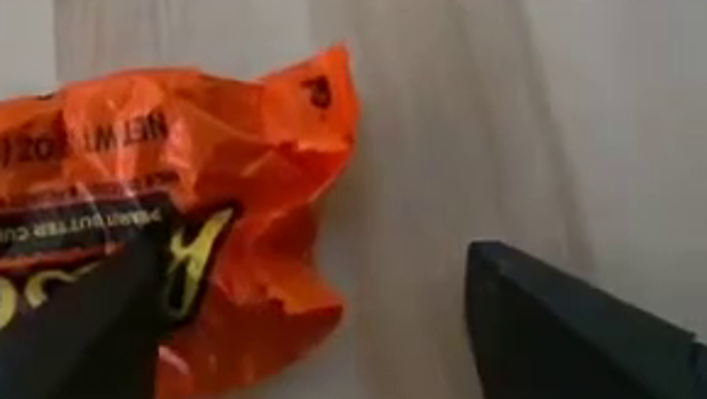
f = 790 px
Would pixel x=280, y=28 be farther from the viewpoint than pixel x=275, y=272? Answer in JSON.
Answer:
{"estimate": true}
